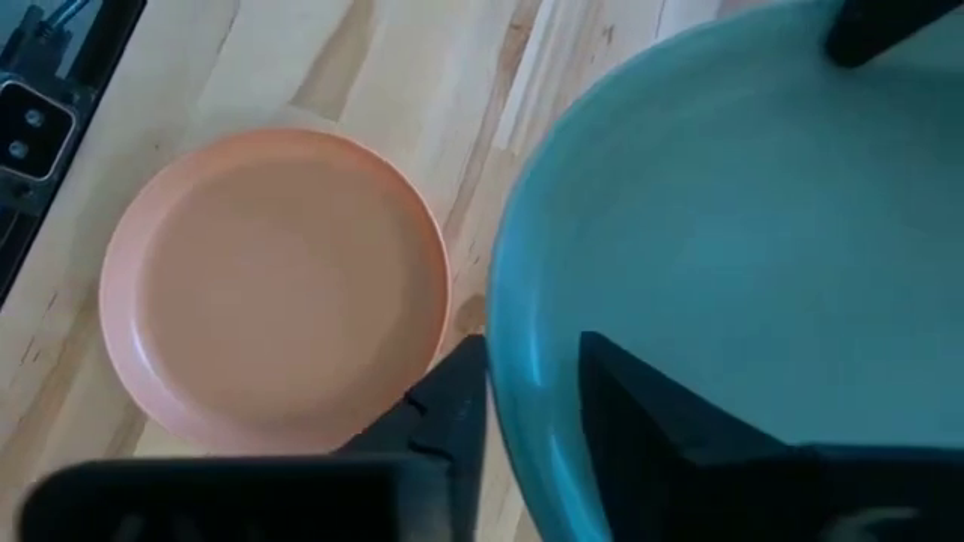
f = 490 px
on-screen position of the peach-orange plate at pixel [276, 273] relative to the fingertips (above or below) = Above.
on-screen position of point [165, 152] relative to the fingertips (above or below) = Above.
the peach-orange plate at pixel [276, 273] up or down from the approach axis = Down.
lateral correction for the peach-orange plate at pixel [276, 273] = 0.138 m to the left.
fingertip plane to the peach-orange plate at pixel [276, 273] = 0.173 m.
